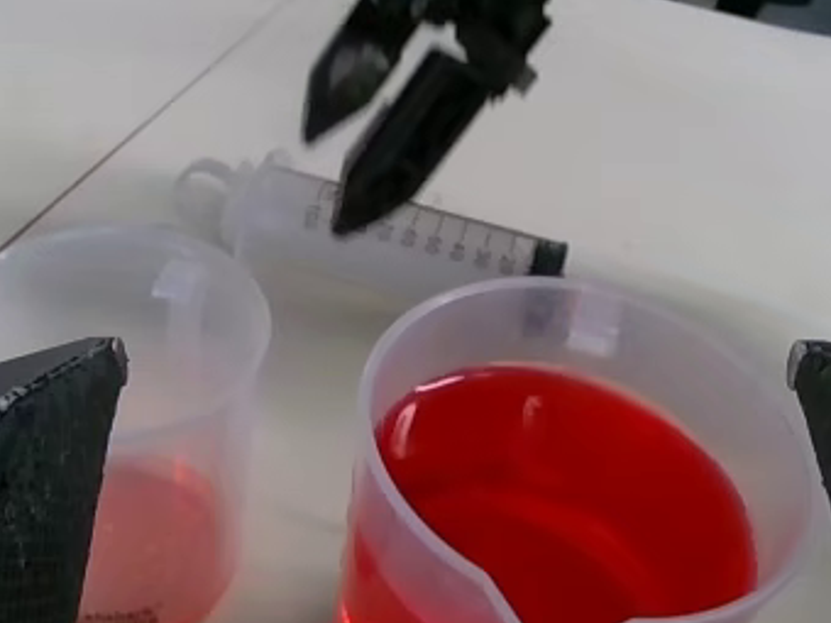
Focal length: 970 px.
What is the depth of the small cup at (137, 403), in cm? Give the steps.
Real size ~ 10.3 cm
Edge pixels: (55, 235), (228, 586)
Size in the image = sqrt((228 - 55)**2 + (586 - 235)**2) = 391 px
Distance = focal length * real size / size in the image = 970 * 10.3 / 391 = 25.6 cm
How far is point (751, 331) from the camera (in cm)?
38.5
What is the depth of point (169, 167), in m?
0.424
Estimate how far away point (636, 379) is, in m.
0.229
